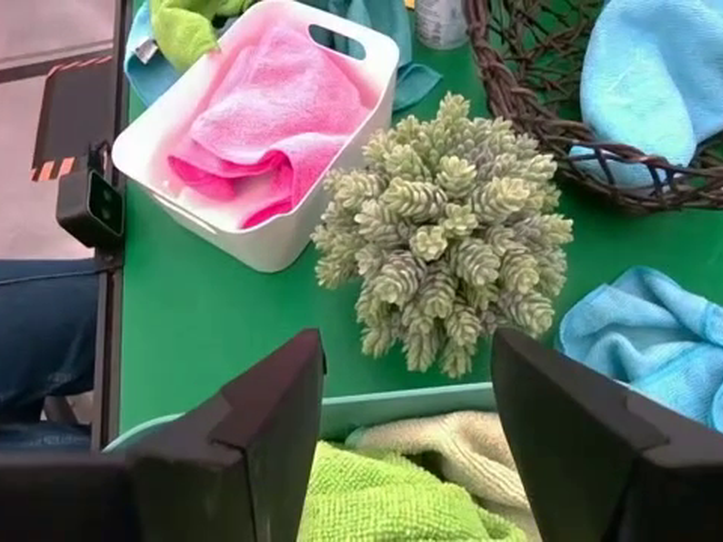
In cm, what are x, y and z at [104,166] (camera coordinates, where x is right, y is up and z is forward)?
(-22.7, 9.2, 43.1)

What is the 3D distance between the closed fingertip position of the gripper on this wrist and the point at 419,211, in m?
0.137

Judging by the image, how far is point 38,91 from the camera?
1724mm

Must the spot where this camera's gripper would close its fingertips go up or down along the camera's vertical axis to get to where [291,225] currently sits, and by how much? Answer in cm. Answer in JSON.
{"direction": "up", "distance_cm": 5.0}

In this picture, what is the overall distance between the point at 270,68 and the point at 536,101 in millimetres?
200

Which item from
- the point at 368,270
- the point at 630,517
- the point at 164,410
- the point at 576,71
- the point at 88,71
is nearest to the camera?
the point at 630,517

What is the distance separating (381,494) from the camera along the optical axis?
0.568 ft

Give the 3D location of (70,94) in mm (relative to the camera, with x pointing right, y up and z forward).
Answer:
(-1012, 614, 1690)

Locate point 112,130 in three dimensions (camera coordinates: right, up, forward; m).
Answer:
(-0.235, 0.133, 0.460)

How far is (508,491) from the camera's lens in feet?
0.662

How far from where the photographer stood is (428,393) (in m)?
0.215

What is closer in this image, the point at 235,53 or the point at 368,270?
the point at 368,270

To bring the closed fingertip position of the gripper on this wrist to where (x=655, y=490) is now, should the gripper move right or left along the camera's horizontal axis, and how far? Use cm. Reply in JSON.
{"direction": "right", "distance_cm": 2.4}

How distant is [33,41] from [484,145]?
85.00 inches

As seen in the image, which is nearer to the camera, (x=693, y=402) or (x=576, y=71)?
(x=693, y=402)

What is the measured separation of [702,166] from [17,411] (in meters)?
0.724

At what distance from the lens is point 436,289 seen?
24.2 centimetres

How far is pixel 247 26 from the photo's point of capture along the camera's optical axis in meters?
0.393

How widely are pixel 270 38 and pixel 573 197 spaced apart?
10.61 inches

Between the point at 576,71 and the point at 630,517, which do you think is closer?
the point at 630,517

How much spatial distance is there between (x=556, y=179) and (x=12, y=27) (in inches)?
88.73

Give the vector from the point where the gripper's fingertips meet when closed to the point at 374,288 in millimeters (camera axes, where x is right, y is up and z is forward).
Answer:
(-5, 10, 128)

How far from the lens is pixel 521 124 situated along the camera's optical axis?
313 millimetres

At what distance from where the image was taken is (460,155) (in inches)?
10.29

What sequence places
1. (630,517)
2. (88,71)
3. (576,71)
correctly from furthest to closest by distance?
(88,71) → (576,71) → (630,517)

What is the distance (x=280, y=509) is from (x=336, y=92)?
0.349 meters

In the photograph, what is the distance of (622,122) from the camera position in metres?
0.344
